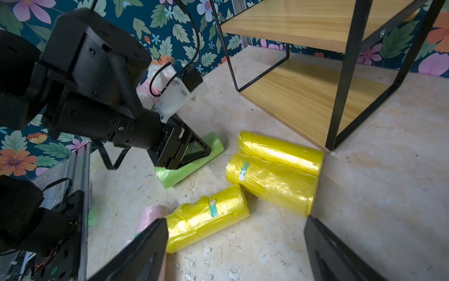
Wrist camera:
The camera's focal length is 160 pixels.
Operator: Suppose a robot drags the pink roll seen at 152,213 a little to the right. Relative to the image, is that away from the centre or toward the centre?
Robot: toward the centre
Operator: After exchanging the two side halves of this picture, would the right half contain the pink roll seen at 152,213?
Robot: yes
